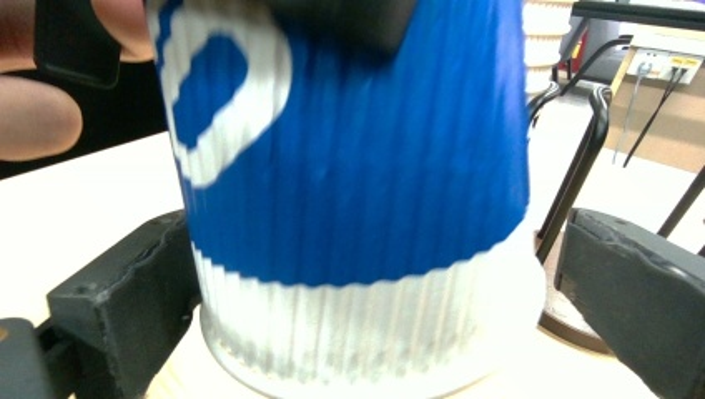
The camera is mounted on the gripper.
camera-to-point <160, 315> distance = 68 millimeters
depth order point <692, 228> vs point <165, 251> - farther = Point <692, 228>
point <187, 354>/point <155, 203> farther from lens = Point <155, 203>
